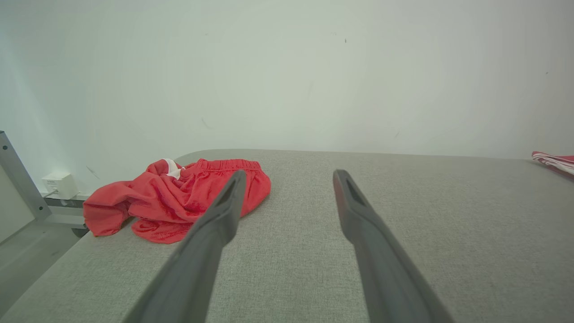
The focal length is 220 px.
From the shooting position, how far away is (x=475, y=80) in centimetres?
56.2

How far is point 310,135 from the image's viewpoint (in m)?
0.659

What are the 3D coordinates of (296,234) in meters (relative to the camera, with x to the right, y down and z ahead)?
(0.011, 0.079, 0.271)

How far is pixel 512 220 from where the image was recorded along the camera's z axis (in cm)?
28.3

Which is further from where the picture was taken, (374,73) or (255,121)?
(255,121)

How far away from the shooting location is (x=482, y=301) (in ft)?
0.652

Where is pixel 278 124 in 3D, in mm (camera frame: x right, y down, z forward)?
(-27, -141, 649)

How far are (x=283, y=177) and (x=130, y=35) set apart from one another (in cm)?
59.7

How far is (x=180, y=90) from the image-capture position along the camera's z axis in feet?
2.052

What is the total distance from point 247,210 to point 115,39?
0.660 m

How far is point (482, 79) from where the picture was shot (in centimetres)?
56.0

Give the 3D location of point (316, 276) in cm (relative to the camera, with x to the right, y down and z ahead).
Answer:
(3.0, 11.0, 22.7)

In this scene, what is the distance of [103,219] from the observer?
11.48 inches

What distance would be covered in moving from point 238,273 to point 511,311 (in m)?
0.268

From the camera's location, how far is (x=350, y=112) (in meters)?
0.622

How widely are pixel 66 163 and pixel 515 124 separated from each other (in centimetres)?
149.6

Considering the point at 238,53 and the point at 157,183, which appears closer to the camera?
the point at 157,183

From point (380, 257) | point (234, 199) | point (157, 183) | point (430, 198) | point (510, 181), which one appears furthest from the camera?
point (510, 181)

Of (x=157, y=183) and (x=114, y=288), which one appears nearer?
(x=114, y=288)

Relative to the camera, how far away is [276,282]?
0.223 meters

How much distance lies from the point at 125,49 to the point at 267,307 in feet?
2.448

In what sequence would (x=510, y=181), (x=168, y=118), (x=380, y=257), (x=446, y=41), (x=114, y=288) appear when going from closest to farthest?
(x=380, y=257)
(x=114, y=288)
(x=510, y=181)
(x=446, y=41)
(x=168, y=118)

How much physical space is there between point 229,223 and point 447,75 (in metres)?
0.710
